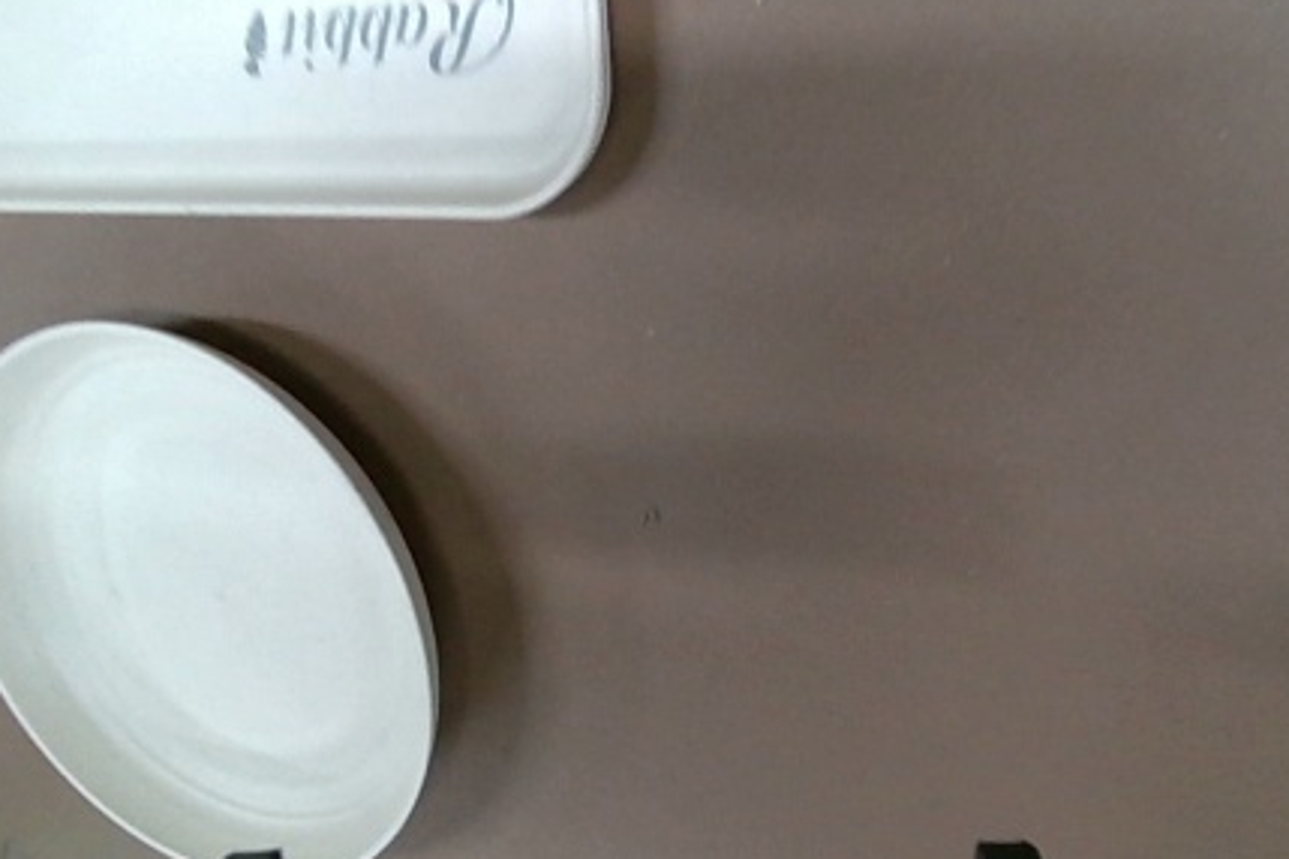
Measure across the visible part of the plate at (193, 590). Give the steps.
True size ≈ 20.2 cm
Edge pixels: (7, 352), (378, 847)
Size in the image = √((378 - 7)² + (847 - 352)²) = 619 px
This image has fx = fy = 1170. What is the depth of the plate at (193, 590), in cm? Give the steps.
Distance = focal length × true size / size in the image = 1170 × 20.2 / 619 = 38.2 cm
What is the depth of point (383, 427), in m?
0.351
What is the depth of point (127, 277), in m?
0.371
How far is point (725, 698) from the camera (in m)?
0.337
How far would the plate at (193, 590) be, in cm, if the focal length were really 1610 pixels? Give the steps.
Distance = focal length × true size / size in the image = 1610 × 20.2 / 619 = 52.5 cm
